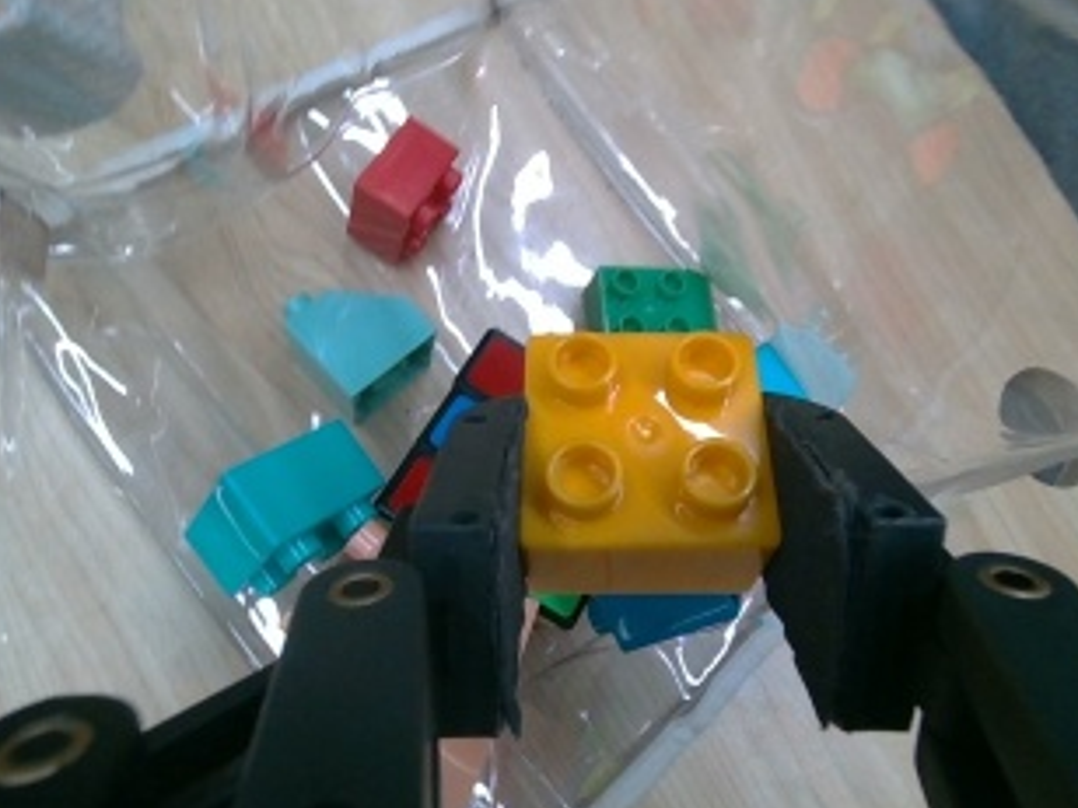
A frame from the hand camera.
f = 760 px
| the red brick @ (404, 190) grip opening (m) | 0.026 |
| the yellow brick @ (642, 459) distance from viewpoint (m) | 0.085 |
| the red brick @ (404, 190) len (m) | 0.041 |
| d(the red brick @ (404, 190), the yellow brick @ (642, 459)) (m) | 0.167 |
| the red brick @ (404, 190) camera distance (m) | 0.225 |
